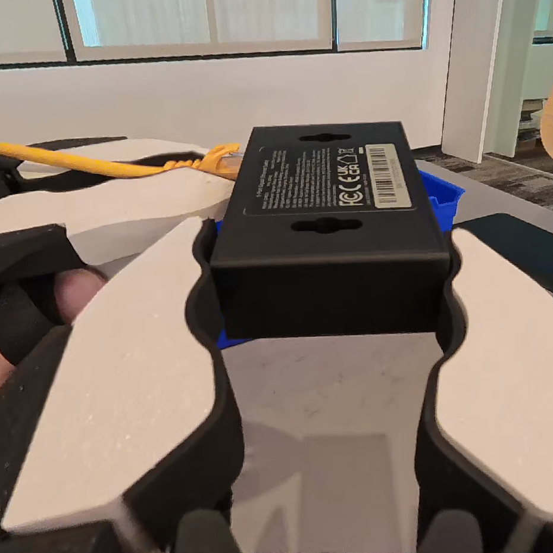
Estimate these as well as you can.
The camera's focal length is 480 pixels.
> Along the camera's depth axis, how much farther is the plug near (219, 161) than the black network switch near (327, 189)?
38 mm
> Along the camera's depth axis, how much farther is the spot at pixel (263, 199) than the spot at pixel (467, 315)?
37 mm
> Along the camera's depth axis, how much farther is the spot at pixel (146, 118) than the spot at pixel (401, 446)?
2490 mm
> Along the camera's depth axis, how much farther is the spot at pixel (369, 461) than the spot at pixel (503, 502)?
236 mm
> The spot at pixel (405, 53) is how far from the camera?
3238 mm
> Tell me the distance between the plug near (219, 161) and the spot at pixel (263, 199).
46 mm
